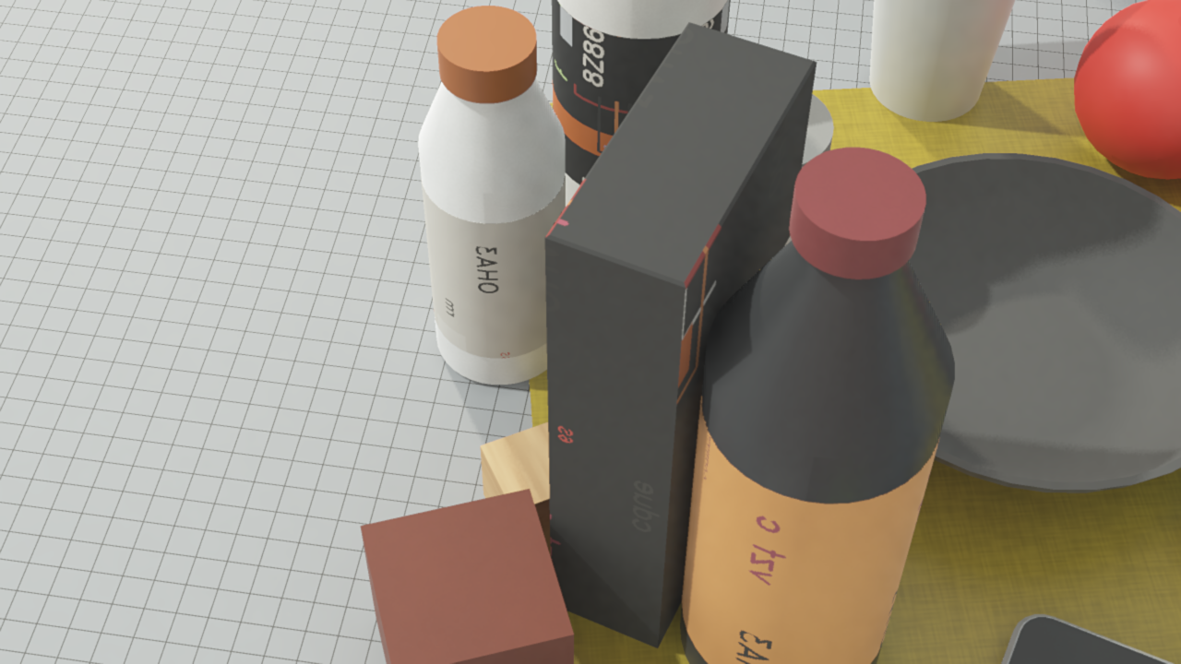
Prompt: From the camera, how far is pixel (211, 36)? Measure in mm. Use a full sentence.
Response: The depth of pixel (211, 36) is 731 millimetres.

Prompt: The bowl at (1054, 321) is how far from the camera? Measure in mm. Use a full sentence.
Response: The estimated depth of the bowl at (1054, 321) from the camera is 626 millimetres.

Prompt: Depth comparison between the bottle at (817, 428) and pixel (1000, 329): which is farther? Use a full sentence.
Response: Between the bottle at (817, 428) and pixel (1000, 329), the greater distance from the camera belongs to pixel (1000, 329).

